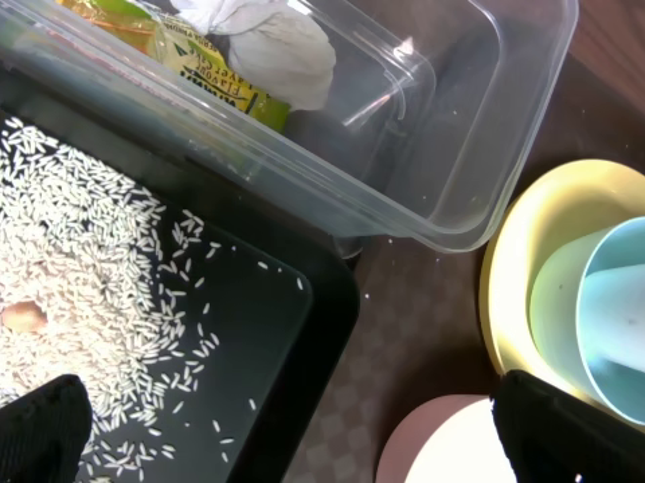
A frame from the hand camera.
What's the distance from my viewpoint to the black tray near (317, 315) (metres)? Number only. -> 0.242
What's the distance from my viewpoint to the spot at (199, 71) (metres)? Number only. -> 0.211
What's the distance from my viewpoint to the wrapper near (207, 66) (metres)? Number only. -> 0.210
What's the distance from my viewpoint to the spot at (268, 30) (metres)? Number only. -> 0.209
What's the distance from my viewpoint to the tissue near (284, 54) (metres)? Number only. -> 0.213
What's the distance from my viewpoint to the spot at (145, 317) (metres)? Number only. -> 0.211
